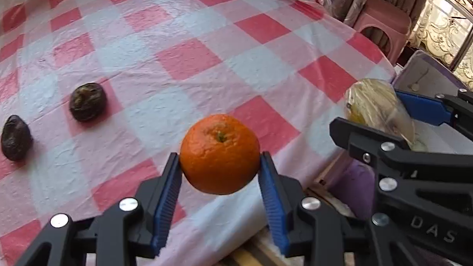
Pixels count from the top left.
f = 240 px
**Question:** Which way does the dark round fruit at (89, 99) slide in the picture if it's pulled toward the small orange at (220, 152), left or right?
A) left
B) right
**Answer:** B)

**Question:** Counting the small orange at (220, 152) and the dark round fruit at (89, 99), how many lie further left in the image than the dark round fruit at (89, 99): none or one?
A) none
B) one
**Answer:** A)

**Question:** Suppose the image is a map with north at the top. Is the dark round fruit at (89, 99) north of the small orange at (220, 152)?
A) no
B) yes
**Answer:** B)

